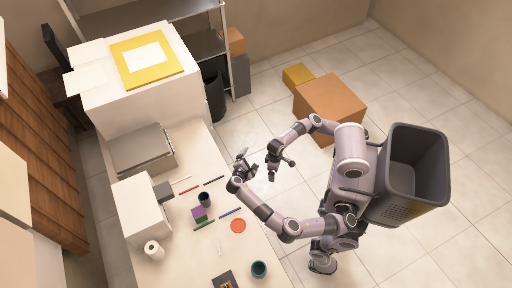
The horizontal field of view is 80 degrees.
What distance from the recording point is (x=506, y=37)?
2.856m

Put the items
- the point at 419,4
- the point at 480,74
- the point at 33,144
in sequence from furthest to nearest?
the point at 419,4
the point at 480,74
the point at 33,144

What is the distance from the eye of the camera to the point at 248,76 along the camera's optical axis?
322.7 cm

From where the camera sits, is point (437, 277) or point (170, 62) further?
point (437, 277)

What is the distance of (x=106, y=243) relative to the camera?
8.399ft

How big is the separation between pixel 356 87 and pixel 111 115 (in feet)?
8.725

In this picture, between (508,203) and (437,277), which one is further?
(508,203)

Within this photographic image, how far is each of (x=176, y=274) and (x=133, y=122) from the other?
0.966 metres

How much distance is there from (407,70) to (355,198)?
9.482 ft

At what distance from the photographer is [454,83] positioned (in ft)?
11.503

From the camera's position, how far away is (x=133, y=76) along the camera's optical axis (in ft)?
6.110

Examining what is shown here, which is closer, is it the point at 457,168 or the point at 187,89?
the point at 187,89

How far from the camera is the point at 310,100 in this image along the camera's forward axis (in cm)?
290.7

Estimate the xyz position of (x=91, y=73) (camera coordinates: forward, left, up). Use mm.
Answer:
(1912, 1021, 438)

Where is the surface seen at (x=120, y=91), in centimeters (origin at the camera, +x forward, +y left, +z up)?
(181.7, 80.0, 31.0)

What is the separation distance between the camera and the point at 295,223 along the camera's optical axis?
4.004 feet

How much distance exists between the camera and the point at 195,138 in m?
2.100

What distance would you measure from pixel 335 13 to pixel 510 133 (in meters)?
2.299

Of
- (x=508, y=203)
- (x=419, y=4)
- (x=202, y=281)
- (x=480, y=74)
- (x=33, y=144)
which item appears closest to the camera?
(x=202, y=281)

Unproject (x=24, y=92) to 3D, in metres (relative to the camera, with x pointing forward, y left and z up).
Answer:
(1.991, 1.497, 0.333)

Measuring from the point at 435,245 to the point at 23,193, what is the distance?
272.3 centimetres

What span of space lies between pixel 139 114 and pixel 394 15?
3.484m

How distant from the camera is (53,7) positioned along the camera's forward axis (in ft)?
7.788
